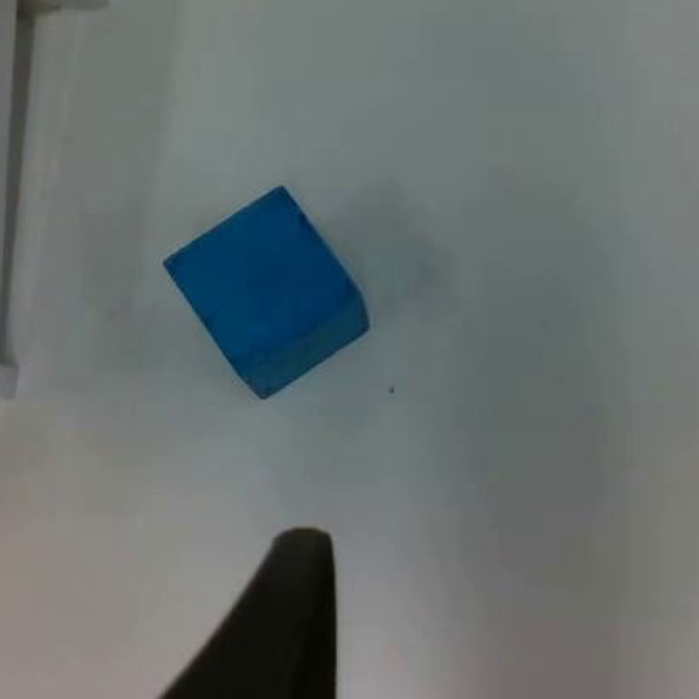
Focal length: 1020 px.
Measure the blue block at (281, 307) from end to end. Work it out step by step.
Physical size ~ 6.2 cm
Edges: (223, 223), (319, 362)
Apparent size = sqrt((319 - 223)**2 + (362 - 223)**2) = 169 px
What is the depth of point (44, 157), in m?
0.413
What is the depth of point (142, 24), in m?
0.426
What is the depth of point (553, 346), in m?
0.379
